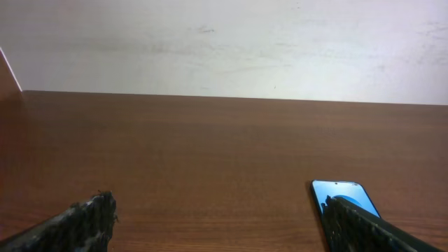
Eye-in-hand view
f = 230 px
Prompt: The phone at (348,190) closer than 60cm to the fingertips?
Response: Yes.

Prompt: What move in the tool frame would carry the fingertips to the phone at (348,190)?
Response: Right: 18.2cm, down: 15.6cm and forward: 18.4cm.

